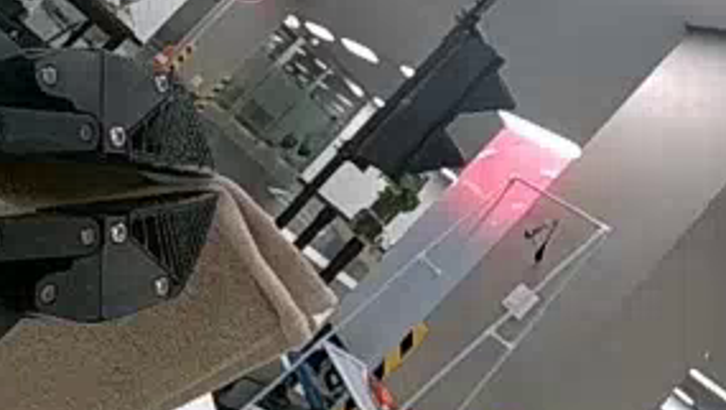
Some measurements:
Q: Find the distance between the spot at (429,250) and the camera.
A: 8.1 ft
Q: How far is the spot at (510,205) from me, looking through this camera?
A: 8.6 ft
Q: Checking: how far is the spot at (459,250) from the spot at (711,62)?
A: 4.6 ft
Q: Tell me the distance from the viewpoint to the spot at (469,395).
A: 6.9 ft
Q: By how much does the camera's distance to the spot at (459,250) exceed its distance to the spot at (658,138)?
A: 1.2 ft
